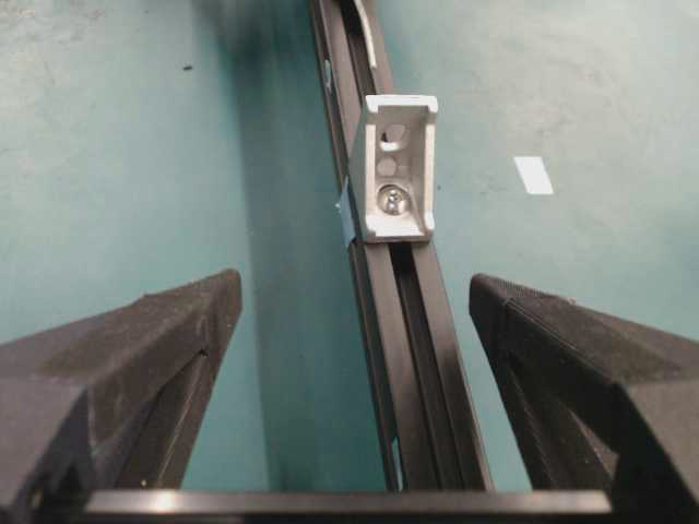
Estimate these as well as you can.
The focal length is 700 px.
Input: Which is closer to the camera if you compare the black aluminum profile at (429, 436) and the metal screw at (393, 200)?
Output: the black aluminum profile
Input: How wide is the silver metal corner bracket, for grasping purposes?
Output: approx. 2.3 cm
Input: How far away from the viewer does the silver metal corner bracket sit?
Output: approx. 18.9 cm
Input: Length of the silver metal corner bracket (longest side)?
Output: approx. 3.7 cm
